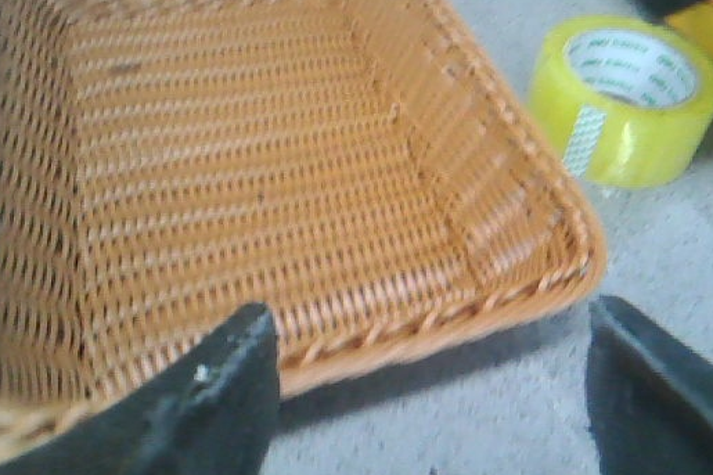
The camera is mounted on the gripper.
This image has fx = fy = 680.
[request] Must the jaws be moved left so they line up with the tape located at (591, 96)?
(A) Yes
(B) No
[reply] B
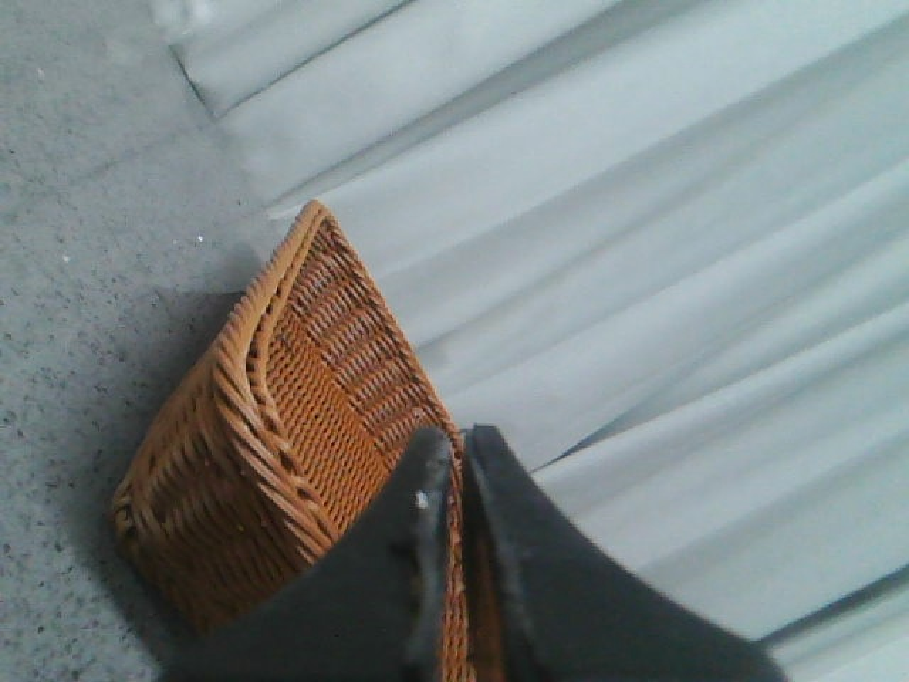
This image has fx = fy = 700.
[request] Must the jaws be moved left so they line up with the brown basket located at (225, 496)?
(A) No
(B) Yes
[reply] B
